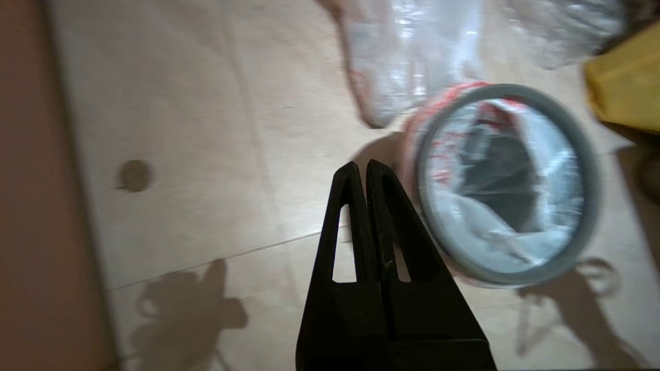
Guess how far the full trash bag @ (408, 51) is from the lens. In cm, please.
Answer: roughly 68.4 centimetres
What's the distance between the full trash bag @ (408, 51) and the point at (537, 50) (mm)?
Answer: roughly 331 millimetres
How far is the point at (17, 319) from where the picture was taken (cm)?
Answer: roughly 41.7 centimetres
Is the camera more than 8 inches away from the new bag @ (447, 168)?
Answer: yes
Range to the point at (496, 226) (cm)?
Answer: roughly 47.6 centimetres
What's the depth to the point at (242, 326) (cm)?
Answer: roughly 64.8 centimetres
